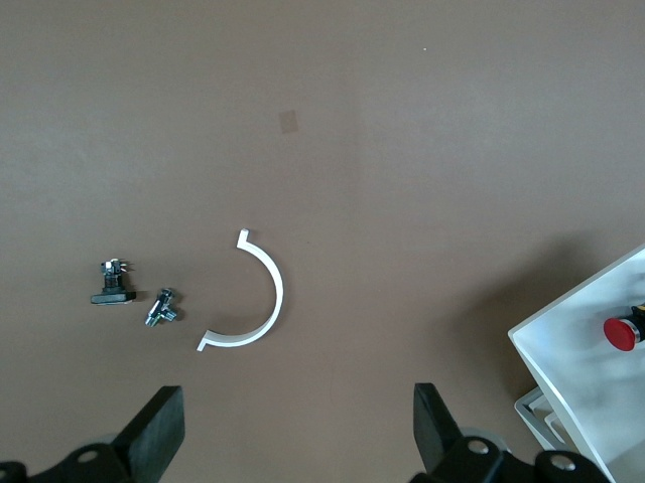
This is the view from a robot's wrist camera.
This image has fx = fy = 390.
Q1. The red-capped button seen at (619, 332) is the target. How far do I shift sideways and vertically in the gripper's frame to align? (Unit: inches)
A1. 13.5 in right and 2.4 in down

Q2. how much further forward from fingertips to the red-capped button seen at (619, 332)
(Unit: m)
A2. ~0.272 m

